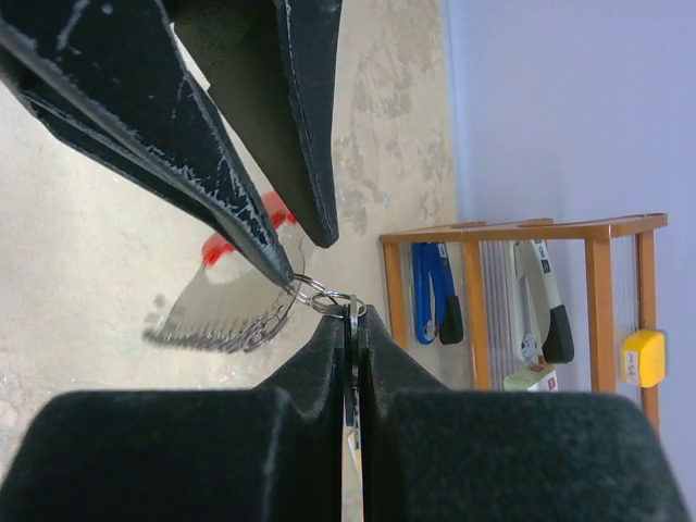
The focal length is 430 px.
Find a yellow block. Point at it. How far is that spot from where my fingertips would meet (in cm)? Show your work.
Where the fingertips would meet: pixel (351, 312), depth ≈ 15.0 cm
Yellow block: pixel (644, 352), depth ≈ 35.7 cm
Ahead = object depth - fingertip depth = 35.7 - 15.0 = 20.7 cm
Right of the fingertips ≈ 24.6 cm
Down from the fingertips ≈ 5.7 cm
Total distance = sqrt(ahead^2 + right^2 + down^2) = sqrt(20.7^2 + 24.6^2 + 5.7^2) = 32.7 cm
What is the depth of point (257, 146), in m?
0.13
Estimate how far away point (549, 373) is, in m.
0.49
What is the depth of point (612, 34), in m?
0.49
